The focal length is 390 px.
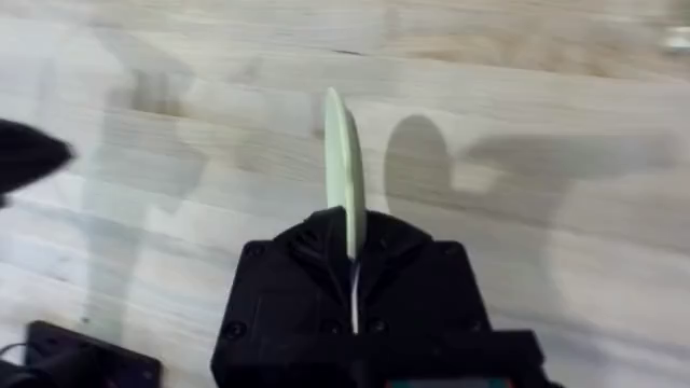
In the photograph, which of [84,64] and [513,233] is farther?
[84,64]

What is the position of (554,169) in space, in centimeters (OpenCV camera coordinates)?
(18.2, -1.7, 35.0)

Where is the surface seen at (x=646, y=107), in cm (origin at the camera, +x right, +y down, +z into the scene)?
(24.7, -6.8, 32.8)

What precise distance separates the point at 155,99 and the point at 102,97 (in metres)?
0.08

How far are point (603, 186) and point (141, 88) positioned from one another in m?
0.49

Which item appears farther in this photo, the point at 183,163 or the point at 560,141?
the point at 183,163

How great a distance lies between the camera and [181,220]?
45.3cm

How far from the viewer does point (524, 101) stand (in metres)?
0.35

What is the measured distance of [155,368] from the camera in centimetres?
46.2

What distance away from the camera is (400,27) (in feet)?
1.24

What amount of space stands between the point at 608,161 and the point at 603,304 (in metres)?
0.13

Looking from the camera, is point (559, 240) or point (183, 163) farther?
point (183, 163)

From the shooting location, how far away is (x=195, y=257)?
450 mm

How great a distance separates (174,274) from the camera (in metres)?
0.46

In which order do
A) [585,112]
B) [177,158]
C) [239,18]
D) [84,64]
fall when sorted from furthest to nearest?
[84,64], [177,158], [239,18], [585,112]

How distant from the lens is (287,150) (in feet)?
1.36

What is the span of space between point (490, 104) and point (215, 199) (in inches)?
11.94

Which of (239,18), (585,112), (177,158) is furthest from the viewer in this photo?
(177,158)

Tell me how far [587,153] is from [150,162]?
0.46 metres

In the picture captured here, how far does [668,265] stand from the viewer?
13.07 inches

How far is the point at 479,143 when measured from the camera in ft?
1.20

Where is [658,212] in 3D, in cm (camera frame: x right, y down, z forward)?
(25.9, 2.1, 33.1)

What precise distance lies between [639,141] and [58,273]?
65.7 cm
